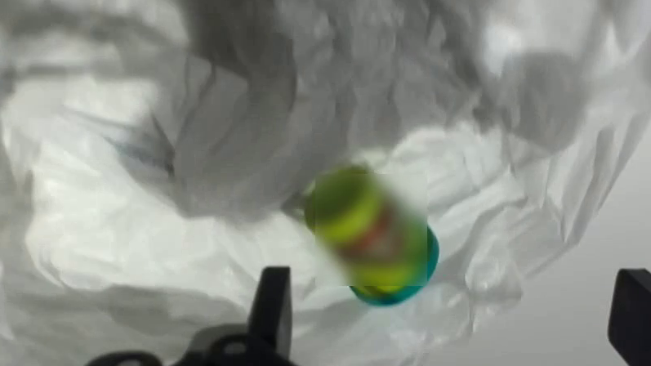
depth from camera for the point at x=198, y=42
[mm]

228 mm

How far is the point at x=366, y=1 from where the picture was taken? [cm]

22.9 cm

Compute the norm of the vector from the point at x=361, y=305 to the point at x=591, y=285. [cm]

19.2 cm

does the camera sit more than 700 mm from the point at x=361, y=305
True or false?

False

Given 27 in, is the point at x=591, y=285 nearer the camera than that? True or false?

True

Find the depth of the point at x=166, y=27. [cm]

22.1 cm

